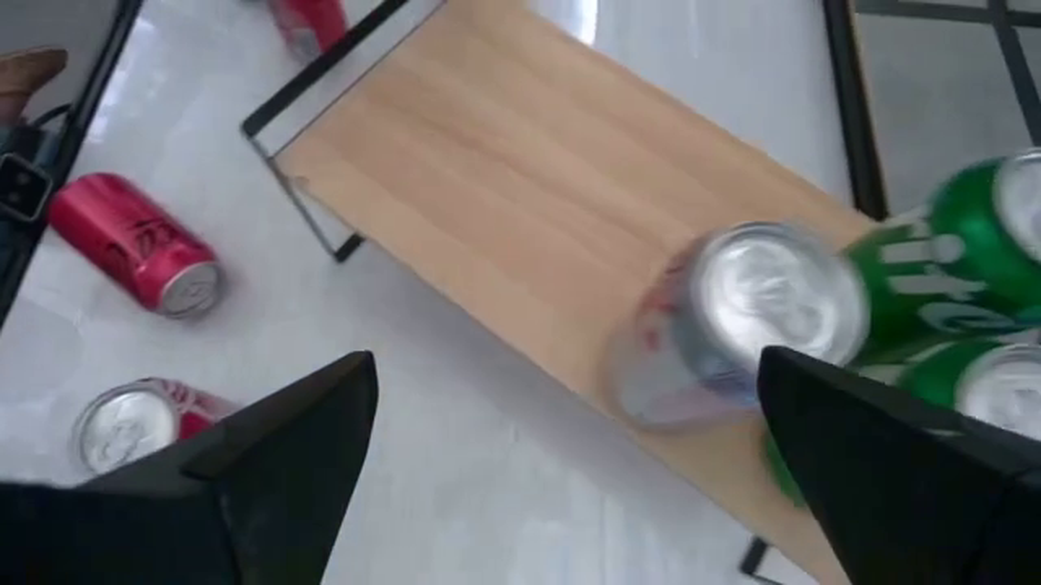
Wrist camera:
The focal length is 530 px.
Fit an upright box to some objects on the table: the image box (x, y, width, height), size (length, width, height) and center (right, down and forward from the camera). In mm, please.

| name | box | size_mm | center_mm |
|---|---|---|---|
| red soda can | [49, 174, 172, 144] | [120, 59, 68] | [-288, -32, 410] |

